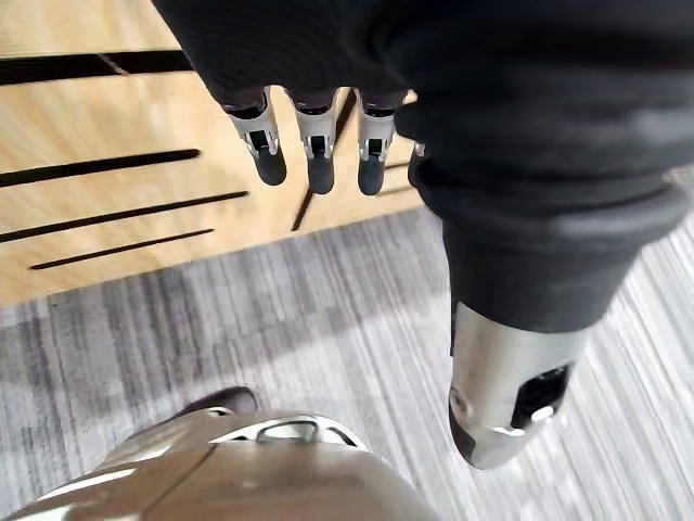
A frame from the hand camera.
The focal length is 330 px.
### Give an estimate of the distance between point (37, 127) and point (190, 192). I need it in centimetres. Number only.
14.6

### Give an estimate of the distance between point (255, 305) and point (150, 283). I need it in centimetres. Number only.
19.7

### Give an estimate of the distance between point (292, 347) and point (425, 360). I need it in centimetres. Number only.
27.7

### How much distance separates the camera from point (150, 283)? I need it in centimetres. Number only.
61.2

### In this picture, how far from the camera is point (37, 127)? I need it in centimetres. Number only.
23.7

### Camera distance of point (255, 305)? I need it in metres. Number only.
0.620

